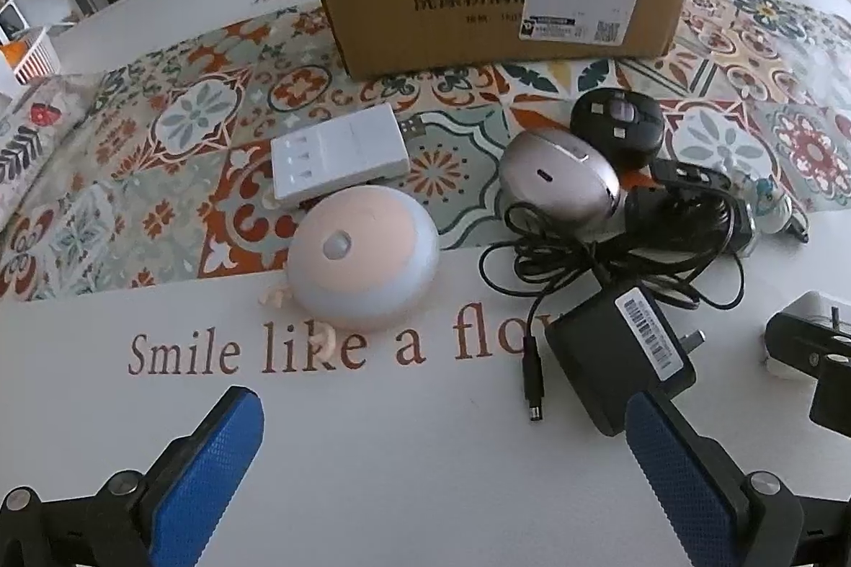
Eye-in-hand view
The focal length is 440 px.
Please work out how wide the silver mouse is. In cm, please. 6.0
Estimate depth: the white charger cube seen at 354,148. In cm, please. 23.3
the depth at the silver mouse? In cm, please. 19.9
Can you measure the white charger cube seen at 354,148 to the silver mouse seen at 550,171? In cm, please. 10.6
